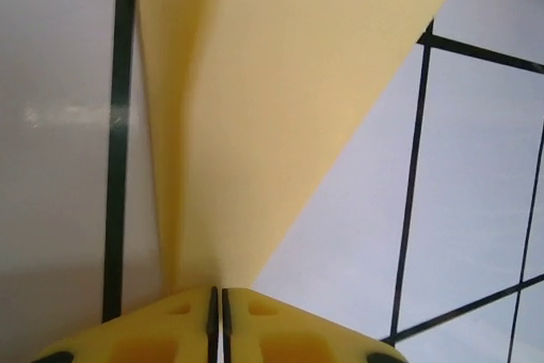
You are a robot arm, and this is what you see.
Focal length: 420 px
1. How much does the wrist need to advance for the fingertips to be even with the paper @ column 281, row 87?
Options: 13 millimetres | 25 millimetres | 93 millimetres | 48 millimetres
25 millimetres
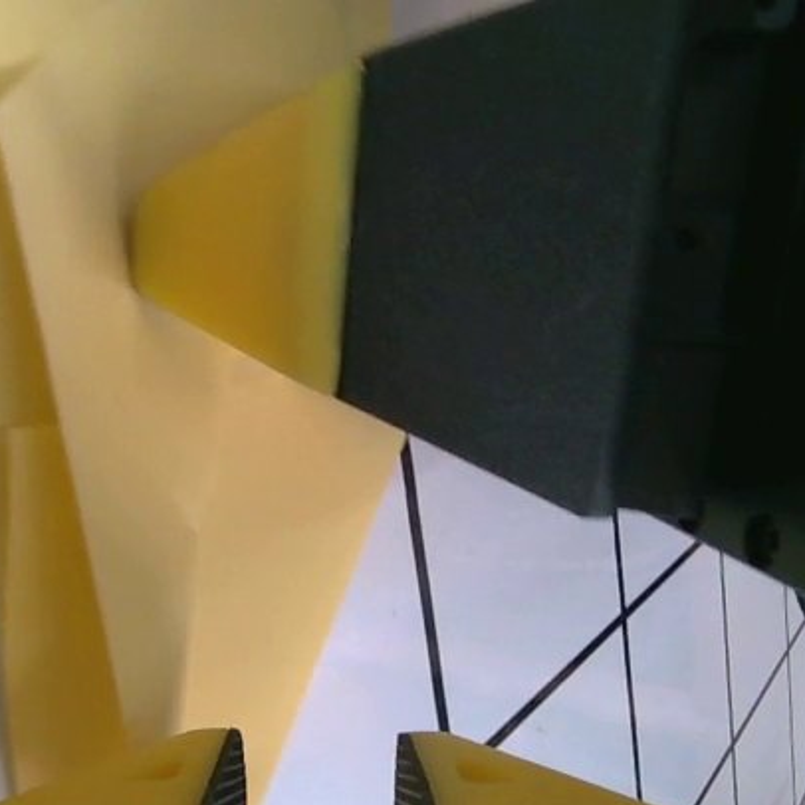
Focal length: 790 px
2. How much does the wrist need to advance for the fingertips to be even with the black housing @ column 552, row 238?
15 millimetres
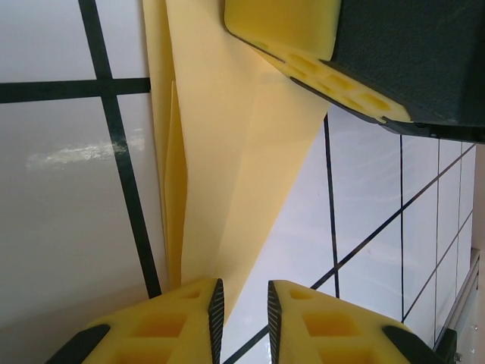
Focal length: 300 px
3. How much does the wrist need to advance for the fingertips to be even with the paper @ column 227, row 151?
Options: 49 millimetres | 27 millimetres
27 millimetres
